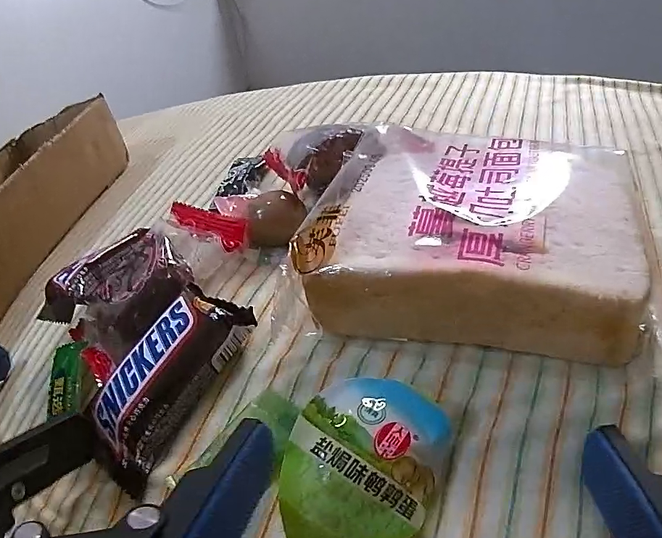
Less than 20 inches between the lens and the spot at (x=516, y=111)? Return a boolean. True
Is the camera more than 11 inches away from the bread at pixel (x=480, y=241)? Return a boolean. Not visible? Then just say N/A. False
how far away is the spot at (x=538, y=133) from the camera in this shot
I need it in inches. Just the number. 8.8
